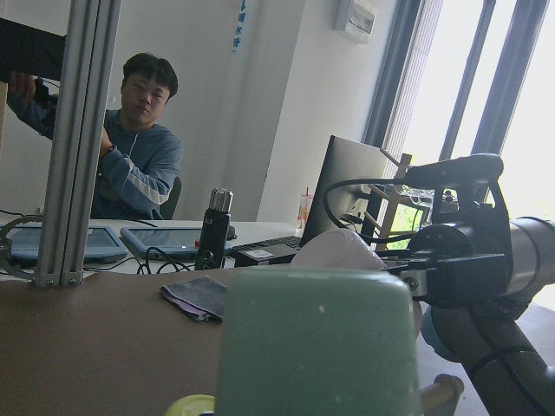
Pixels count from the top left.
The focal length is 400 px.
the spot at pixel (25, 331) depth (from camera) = 519 mm
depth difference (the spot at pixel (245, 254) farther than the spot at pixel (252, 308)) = 1020 mm
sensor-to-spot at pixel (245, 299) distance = 151 mm
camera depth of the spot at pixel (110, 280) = 716 mm
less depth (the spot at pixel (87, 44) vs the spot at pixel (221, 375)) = the spot at pixel (221, 375)
